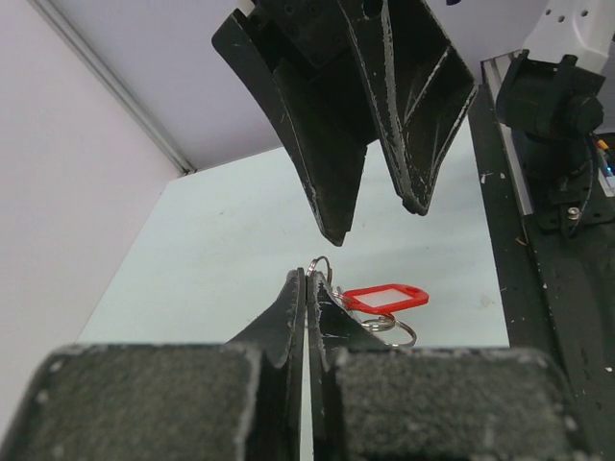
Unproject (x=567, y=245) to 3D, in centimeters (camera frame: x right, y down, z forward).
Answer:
(27.4, 1.3, 39.7)

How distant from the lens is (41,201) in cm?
66.8

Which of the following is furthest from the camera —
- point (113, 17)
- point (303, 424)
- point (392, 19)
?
point (113, 17)

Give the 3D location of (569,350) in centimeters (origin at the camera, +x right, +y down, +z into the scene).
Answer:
(23.2, 10.5, 33.4)

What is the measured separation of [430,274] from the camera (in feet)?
1.479

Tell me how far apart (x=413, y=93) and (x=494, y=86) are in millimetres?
566

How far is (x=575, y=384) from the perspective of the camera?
1.038 ft

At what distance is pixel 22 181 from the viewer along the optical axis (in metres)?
0.645

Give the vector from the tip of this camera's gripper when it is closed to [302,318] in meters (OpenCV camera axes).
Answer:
(0.000, 0.005, -0.051)

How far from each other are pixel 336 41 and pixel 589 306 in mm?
340

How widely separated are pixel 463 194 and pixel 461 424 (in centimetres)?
52.2

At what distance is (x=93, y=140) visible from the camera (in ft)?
2.561

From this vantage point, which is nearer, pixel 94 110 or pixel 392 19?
pixel 392 19

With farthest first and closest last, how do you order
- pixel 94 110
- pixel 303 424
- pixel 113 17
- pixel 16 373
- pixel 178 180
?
1. pixel 178 180
2. pixel 94 110
3. pixel 113 17
4. pixel 16 373
5. pixel 303 424

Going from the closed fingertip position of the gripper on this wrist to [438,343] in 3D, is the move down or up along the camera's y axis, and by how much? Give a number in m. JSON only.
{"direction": "down", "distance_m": 0.098}

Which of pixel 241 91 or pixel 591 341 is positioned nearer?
pixel 591 341

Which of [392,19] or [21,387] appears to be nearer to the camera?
[392,19]

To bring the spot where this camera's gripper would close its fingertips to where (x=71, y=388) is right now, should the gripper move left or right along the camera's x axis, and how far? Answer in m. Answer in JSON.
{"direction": "left", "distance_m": 0.019}

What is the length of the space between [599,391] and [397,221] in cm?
29.1

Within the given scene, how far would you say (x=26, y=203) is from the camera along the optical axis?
0.645m

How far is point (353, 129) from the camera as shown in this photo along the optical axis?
215 millimetres

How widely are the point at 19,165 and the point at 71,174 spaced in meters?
0.089

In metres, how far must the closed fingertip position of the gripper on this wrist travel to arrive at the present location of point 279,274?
0.418

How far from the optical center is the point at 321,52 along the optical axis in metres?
0.190

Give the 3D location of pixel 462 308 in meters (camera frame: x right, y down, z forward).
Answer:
(0.165, 0.082, 0.406)

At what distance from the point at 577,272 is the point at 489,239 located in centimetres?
9.7

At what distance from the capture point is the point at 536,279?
1.298 ft
